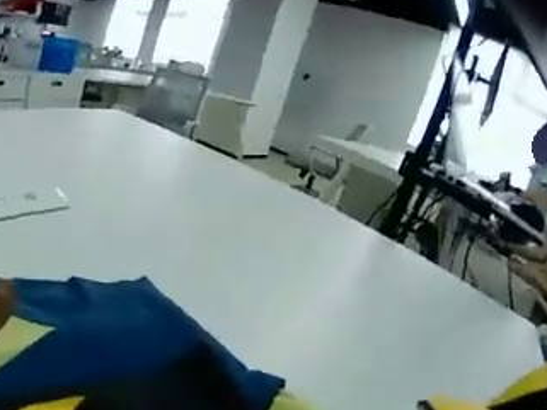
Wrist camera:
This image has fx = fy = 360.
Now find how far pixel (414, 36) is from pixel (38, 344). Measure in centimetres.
535.5 centimetres
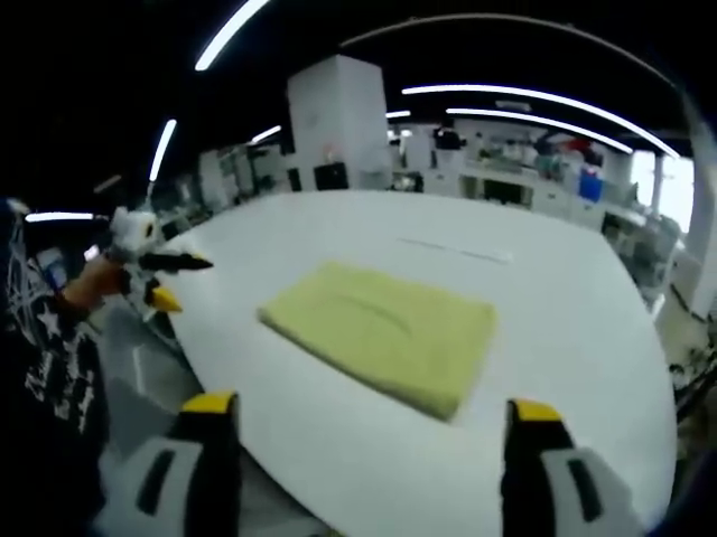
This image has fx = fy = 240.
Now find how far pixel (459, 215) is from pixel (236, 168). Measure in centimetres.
597.1 centimetres
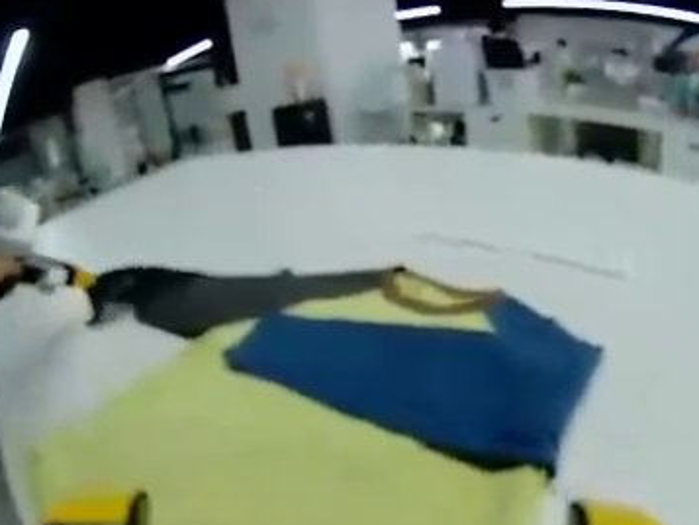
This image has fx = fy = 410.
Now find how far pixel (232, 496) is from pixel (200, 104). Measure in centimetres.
632.4 centimetres
